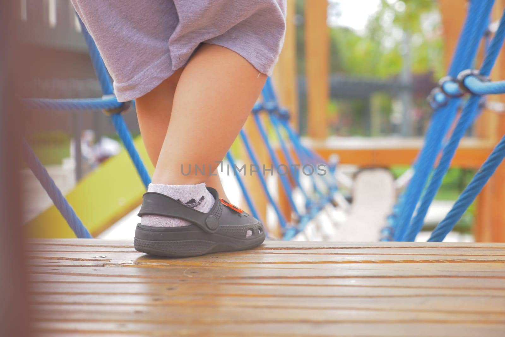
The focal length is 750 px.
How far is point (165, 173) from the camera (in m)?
0.922
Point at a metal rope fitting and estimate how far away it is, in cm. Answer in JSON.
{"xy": [469, 74], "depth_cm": 113.6}
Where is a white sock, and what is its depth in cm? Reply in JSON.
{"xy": [185, 198], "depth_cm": 92.5}
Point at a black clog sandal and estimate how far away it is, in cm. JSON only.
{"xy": [200, 231], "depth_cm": 93.1}
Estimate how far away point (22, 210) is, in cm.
62.6
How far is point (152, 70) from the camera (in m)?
0.953
